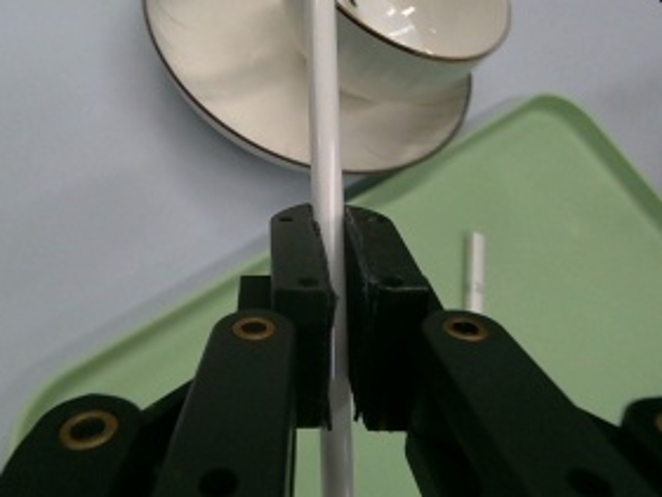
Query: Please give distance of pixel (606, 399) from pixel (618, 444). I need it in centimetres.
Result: Best guess: 24.6 cm.
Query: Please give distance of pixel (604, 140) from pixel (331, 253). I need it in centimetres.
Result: Best guess: 31.1 cm.
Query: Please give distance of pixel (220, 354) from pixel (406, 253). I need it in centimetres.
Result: Best guess: 4.0 cm.
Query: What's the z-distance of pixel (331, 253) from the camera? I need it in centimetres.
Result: The camera is 10.2 cm from pixel (331, 253).
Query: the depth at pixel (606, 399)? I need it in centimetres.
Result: The depth is 28.1 cm.
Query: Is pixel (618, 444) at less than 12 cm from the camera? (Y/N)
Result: Y
